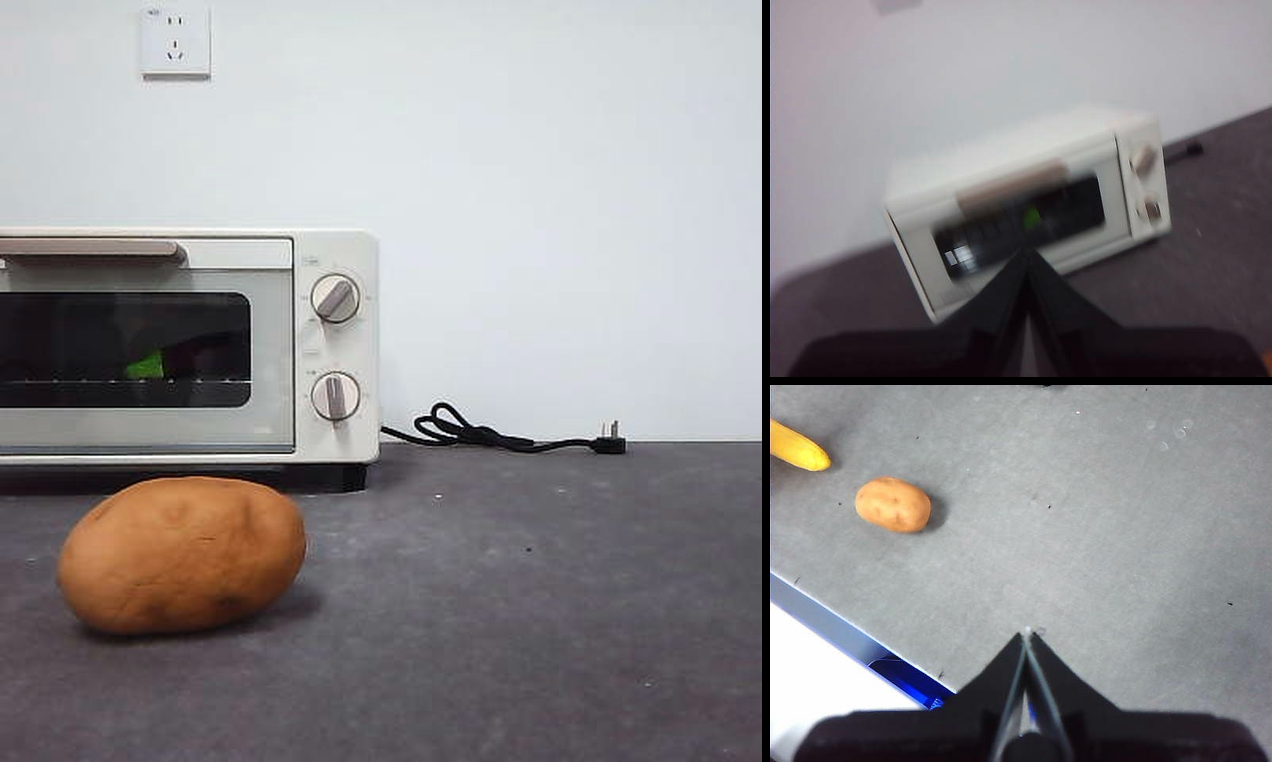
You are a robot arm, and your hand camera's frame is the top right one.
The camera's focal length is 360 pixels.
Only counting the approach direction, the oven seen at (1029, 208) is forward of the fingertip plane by 0.32 metres.
